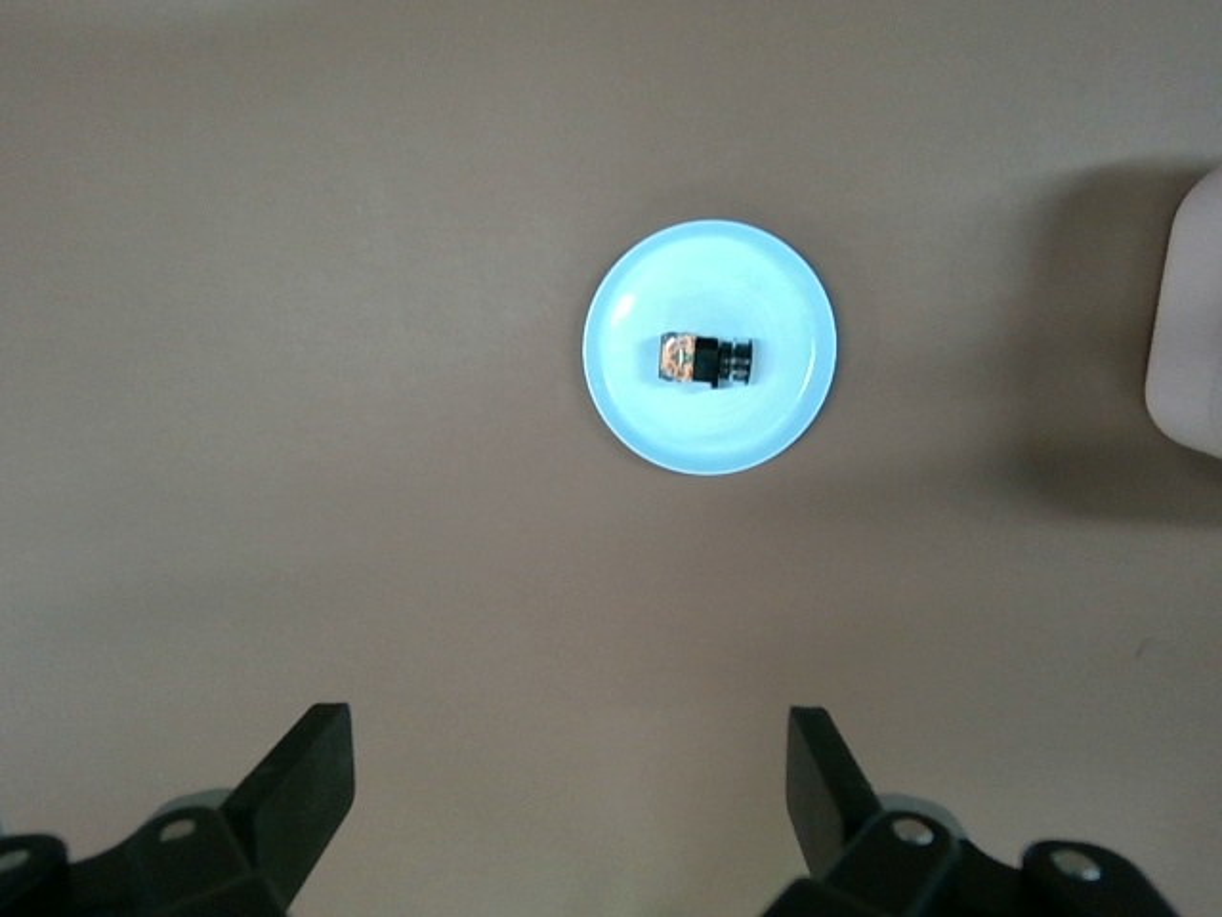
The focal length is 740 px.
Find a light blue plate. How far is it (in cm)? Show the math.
Position in the image: (715, 277)
Edges: (583, 347), (835, 347)
Size in pixels = 835 − 583 = 252 px
True size ≈ 18.6 cm
Distance = focal length × true size ÷ size in pixels = 740 × 18.6 ÷ 252 = 54.6 cm
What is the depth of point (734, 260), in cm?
54.1
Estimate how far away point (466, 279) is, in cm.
57.2
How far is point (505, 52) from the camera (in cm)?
53.7
